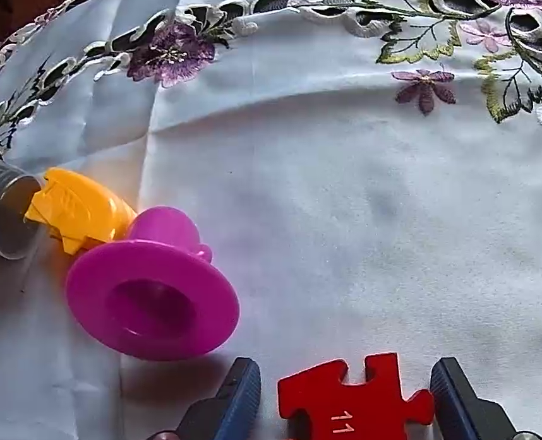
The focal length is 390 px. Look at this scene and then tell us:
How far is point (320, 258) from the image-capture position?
0.139m

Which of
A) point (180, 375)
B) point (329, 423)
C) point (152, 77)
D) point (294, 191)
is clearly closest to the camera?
point (329, 423)

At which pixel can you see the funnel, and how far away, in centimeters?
(153, 300), 12.2 centimeters

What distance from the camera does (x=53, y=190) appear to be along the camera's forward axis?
15.8cm

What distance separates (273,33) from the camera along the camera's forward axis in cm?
19.8

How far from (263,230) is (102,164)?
0.329 feet

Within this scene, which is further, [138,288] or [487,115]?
[487,115]

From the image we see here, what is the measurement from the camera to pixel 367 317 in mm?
126

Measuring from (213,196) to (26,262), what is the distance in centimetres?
11.2

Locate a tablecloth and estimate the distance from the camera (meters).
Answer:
(410, 214), 0.137 meters

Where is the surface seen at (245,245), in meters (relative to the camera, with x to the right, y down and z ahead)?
(-0.010, 0.010, 0.148)

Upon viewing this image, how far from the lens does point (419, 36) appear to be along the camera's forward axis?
17.4cm

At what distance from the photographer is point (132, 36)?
0.232 metres

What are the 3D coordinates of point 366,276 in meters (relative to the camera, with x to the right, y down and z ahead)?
(0.033, 0.020, 0.132)

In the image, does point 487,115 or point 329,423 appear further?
point 487,115

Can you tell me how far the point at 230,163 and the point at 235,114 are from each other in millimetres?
27

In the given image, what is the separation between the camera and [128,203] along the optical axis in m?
0.172

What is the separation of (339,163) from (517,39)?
0.419 feet

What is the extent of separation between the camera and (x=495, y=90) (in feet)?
0.495
